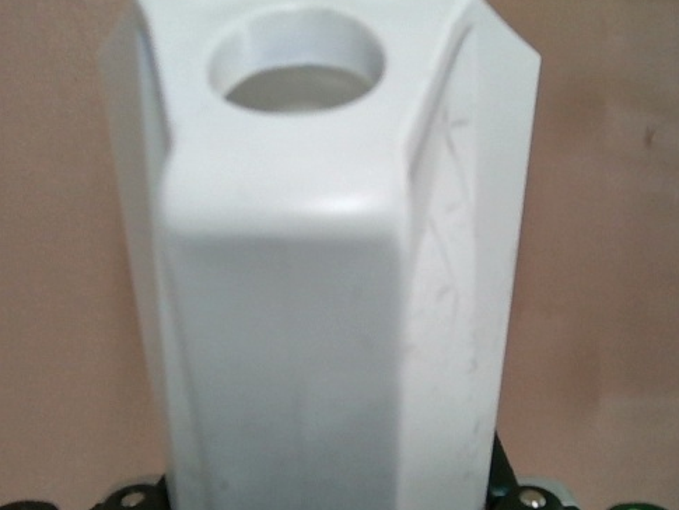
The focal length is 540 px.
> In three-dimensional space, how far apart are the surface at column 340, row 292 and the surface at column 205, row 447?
0.038 m.
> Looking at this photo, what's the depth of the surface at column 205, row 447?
0.093 m.
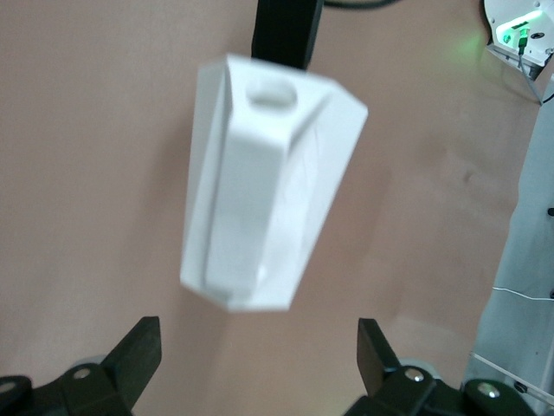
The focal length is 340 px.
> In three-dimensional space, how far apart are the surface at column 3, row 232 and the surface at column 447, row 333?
0.792 m.
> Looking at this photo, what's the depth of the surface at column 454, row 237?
0.694 m.
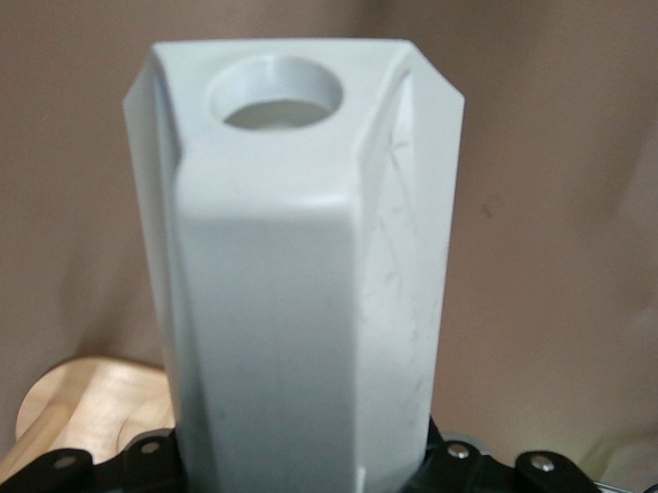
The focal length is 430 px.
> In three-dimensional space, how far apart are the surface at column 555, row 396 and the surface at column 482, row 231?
0.253 m.
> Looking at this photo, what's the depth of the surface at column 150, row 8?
0.410 m.
